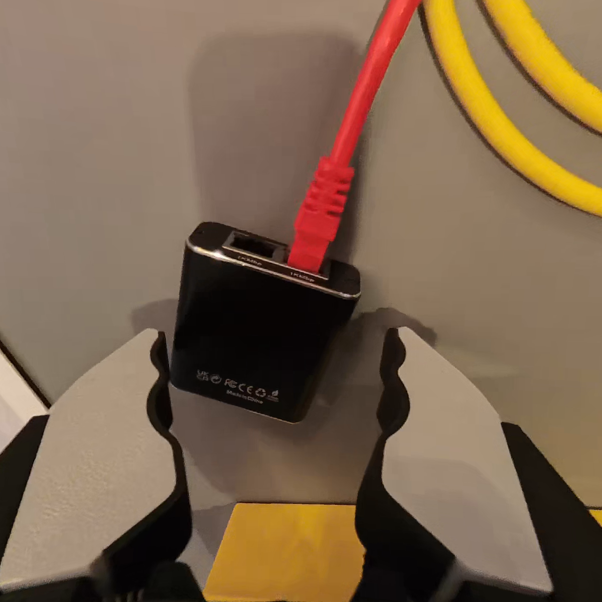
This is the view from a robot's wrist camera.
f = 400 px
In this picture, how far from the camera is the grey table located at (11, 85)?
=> 11.9 centimeters
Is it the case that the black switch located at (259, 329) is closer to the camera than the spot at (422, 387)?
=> No
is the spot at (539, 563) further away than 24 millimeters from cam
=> Yes
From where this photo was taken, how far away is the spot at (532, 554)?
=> 5.9 centimeters
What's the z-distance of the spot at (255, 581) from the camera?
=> 16.5 centimeters
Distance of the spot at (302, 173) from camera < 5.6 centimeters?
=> No
